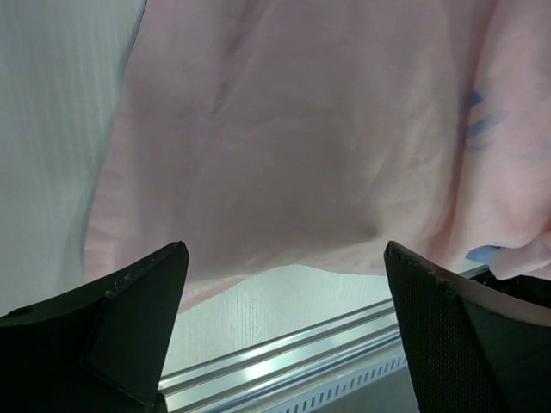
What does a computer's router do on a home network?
It passes data between the devices at home and the internet.
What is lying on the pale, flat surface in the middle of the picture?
A pink cloth.
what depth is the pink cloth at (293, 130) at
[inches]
about 7.4 inches
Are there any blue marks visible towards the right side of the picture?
Yes, there are.
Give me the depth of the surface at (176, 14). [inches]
about 6.7 inches
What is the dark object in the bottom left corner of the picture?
It is a black finger of the gripper.
